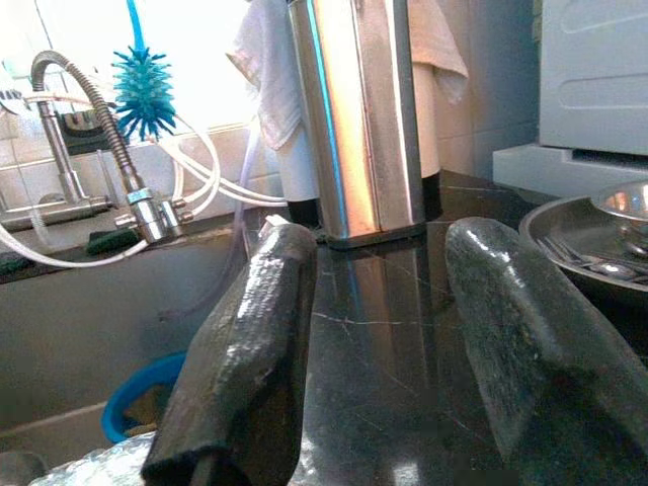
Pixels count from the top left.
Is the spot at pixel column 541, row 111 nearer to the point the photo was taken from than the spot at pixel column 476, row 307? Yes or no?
no

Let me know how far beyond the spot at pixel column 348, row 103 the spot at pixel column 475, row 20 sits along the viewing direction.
23.0 centimetres

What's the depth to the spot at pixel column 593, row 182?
42.5 centimetres

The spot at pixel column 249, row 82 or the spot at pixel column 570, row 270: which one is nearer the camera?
the spot at pixel column 570, row 270

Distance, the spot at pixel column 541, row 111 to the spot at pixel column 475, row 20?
20.6 centimetres

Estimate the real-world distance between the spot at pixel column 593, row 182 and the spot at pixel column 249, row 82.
41.1 centimetres

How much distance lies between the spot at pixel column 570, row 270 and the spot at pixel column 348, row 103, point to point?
22.7 centimetres

